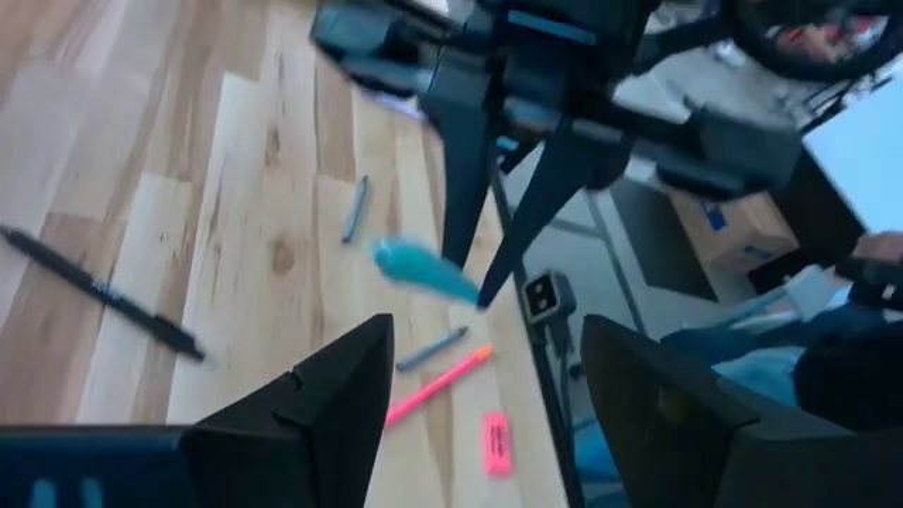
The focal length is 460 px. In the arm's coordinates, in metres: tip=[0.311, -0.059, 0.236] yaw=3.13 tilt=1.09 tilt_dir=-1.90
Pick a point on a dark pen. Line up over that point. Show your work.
Dark pen: pixel (158, 325)
Spot straight below the gripper: (262, 503)
Error right in the image ≈ -0.092 m
Error up in the image ≈ 0.095 m
Image right, in the arm's axes = (cos(yaw), sin(yaw)) = (cos(3.13), sin(3.13)) = (-1.000, 0.012)
Image up, in the arm's axes = (-sin(yaw), cos(yaw)) = (-0.012, -1.000)
Move = error right × image right + error up × image up = -0.092 × (-1.000, 0.012) + 0.095 × (-0.012, -1.000) = (0.091, -0.096) m
Target = tip + move = (0.311, -0.059) + (0.091, -0.096) = (0.402, -0.155) m
Length of the move = √(0.091² + (-0.096)²) = 0.132 m
Lined up to begin with (within 0.02 m)? 0.132 ≥ 0.02, so no
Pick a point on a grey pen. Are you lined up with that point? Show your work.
Grey pen: pixel (459, 332)
Spot straight below the gripper: (262, 503)
Error right in the image ≈ 0.140 m
Error up in the image ≈ 0.157 m
Image right, in the arm's axes = (cos(yaw), sin(yaw)) = (cos(3.13), sin(3.13)) = (-1.000, 0.012)
Image up, in the arm's axes = (-sin(yaw), cos(yaw)) = (-0.012, -1.000)
Move = error right × image right + error up × image up = 0.140 × (-1.000, 0.012) + 0.157 × (-0.012, -1.000) = (-0.142, -0.155) m
Target = tip + move = (0.311, -0.059) + (-0.142, -0.155) = (0.169, -0.214) m
Length of the move = √((-0.142)² + (-0.155)²) = 0.210 m
Lined up (within 0.02 m)? 0.210 ≥ 0.02, so no
